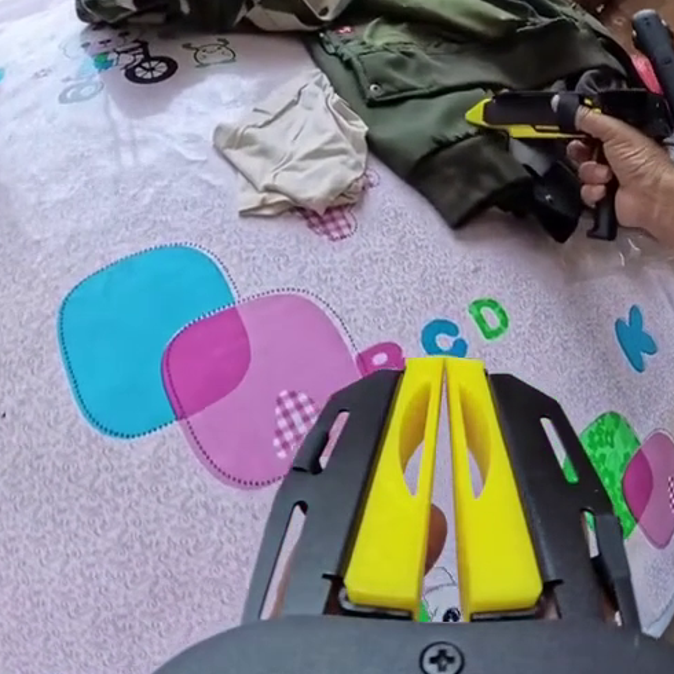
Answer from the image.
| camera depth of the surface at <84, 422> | 231 mm |
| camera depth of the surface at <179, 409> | 250 mm |
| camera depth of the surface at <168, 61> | 352 mm |
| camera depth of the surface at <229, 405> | 259 mm |
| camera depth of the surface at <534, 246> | 388 mm |
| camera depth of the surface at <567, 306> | 374 mm |
